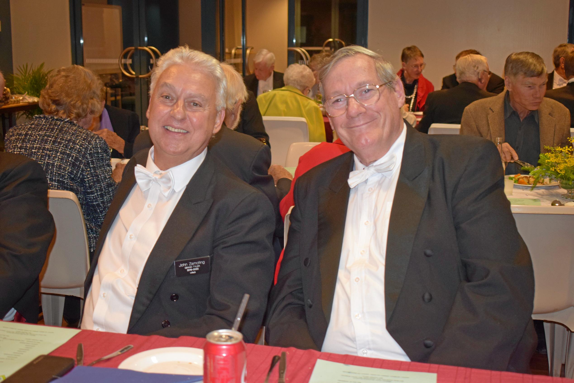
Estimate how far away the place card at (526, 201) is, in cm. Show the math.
Edge pixels: (509, 200), (540, 202)
Actual size ≈ 15.8 cm
Size in pixels = √((540 - 509)² + (202 - 200)²) = 31 px
Focal length ≈ 530 px
Depth = focal length × actual size / size in pixels = 530 × 15.8 / 31 = 270.1 cm
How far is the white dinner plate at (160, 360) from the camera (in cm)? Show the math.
Edge pixels: (118, 365), (202, 370)
Actual size ≈ 18.4 cm
Size in pixels = √((202 - 118)² + (370 - 365)²) = 84 px
Depth = focal length × actual size / size in pixels = 530 × 18.4 / 84 = 116.1 cm
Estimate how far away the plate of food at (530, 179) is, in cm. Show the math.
Edge pixels: (505, 179), (558, 184)
Actual size ≈ 30.7 cm
Size in pixels = √((558 - 505)² + (184 - 179)²) = 53 px
Depth = focal length × actual size / size in pixels = 530 × 30.7 / 53 = 307.0 cm
